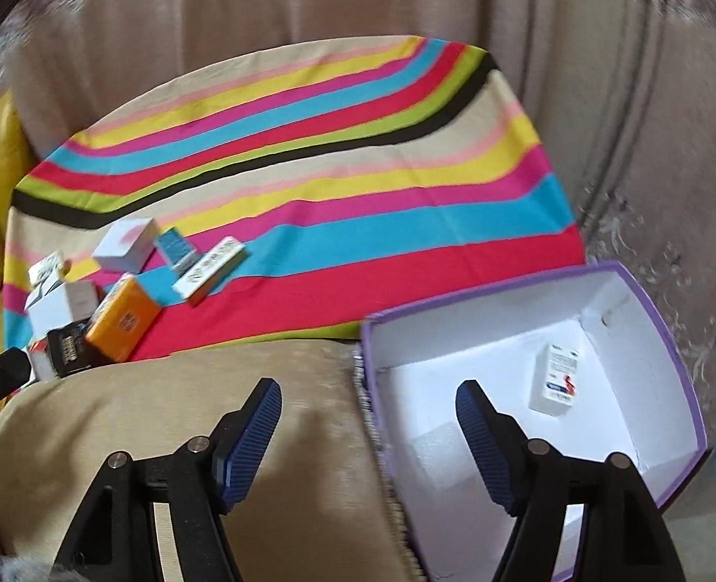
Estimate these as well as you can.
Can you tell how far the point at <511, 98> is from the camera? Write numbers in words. thirty-two centimetres
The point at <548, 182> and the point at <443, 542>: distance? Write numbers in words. forty centimetres
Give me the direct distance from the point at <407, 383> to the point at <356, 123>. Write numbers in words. forty-three centimetres
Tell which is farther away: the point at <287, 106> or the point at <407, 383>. the point at <287, 106>
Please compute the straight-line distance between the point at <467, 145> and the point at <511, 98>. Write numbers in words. ten centimetres
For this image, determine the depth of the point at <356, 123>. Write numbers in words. forty-eight centimetres
